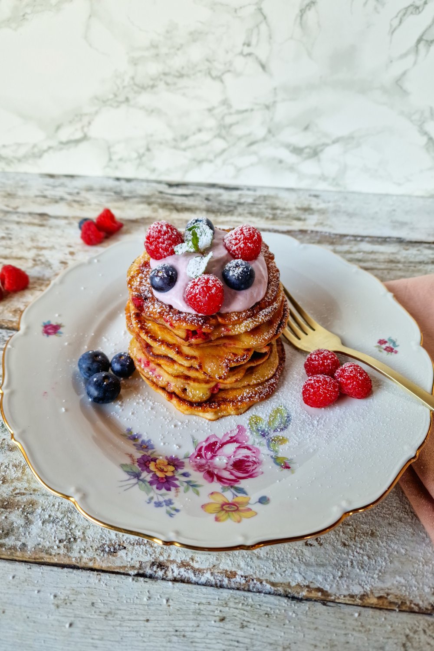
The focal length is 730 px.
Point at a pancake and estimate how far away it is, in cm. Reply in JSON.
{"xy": [208, 347], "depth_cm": 40.9}
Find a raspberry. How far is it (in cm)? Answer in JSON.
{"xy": [205, 294], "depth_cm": 37.7}
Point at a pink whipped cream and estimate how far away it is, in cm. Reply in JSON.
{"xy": [216, 270], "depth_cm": 39.8}
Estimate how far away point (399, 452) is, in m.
0.372
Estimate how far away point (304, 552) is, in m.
0.354
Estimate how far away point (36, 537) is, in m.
0.360
